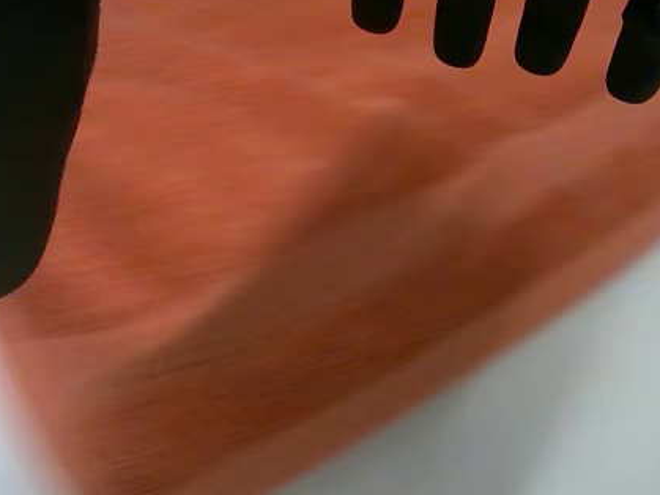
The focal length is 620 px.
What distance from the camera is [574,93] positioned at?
0.313 m

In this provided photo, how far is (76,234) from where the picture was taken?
0.255 metres

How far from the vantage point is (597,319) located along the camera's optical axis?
27.2cm

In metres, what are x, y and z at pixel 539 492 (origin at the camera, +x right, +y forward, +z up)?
(0.085, 0.247, -0.100)

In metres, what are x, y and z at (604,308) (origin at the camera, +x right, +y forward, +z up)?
(0.123, 0.273, -0.027)

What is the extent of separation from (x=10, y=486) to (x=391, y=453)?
143mm

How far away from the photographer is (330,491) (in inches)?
9.39

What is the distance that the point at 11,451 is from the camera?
231 mm

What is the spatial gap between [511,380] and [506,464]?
0.034 m

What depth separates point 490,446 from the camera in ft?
0.820

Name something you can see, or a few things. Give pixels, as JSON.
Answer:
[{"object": "towel", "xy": [284, 253]}]

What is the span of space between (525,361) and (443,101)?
5.02 inches

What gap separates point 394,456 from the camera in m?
0.245

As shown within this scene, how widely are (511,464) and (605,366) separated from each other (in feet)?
0.202

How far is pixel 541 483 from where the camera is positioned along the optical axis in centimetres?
24.8
